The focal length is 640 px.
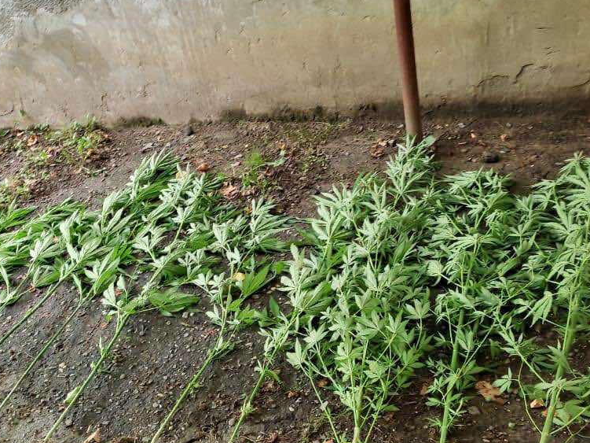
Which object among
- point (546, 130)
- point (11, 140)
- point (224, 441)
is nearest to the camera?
point (224, 441)

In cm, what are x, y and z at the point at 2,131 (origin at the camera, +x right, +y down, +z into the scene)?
(-268, -83, 570)

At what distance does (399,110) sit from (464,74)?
1.53 ft

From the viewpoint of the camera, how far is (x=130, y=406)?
9.04 feet

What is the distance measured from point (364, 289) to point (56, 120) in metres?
3.69

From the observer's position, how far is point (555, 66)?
3937mm

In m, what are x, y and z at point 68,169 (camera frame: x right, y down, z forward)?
(-1.74, -0.40, 4.81)

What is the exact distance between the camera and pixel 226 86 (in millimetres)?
4777

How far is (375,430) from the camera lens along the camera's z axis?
2.48 metres

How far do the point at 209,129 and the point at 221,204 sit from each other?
1.13 metres

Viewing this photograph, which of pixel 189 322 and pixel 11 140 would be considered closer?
pixel 189 322

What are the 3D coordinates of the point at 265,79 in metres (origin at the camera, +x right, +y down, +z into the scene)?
(-0.22, -1.00, 4.65)

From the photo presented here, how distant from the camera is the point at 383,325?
2.63 m

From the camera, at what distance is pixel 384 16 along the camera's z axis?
408 cm

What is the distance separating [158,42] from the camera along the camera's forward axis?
4.78 m

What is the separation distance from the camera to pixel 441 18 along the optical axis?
13.1 ft

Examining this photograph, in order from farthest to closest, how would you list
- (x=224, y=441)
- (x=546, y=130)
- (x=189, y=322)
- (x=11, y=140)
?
(x=11, y=140)
(x=546, y=130)
(x=189, y=322)
(x=224, y=441)

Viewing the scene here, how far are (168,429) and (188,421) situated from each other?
0.09 meters

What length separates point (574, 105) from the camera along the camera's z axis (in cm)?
400

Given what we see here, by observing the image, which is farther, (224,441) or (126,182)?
(126,182)

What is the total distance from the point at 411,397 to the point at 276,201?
1673mm

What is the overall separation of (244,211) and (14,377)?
162 centimetres

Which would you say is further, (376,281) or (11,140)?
(11,140)
